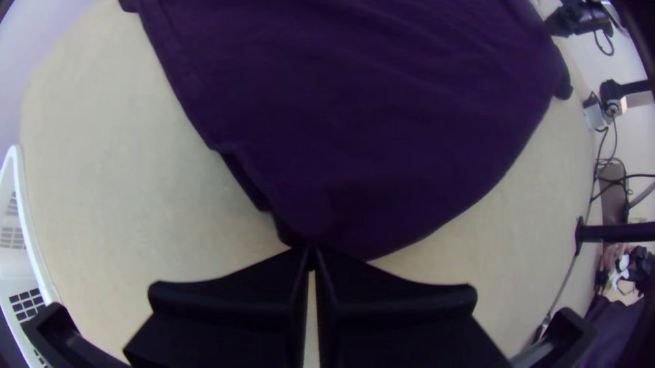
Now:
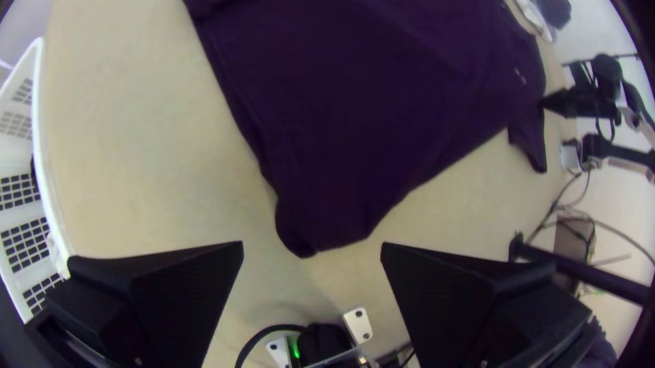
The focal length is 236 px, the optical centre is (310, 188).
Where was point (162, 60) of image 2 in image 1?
[154, 162]
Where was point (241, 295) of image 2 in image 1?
out of view
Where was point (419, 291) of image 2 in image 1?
on the gripper
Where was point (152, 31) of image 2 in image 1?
[129, 122]
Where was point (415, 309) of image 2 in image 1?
on the gripper
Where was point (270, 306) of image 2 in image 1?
out of view
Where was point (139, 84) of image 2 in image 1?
[134, 202]
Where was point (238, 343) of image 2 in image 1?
out of view
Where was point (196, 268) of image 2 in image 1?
on the gripper
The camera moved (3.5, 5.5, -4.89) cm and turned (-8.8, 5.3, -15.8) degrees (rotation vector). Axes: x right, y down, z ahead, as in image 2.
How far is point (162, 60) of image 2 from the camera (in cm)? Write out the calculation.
Same point in image 1: (154, 162)
Lens distortion: too large to triangulate
Depth by eye ~ 16.8 cm
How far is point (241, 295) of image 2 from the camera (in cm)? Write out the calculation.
Same point in image 1: out of view, so can't triangulate
Depth by eye ~ 20.3 cm
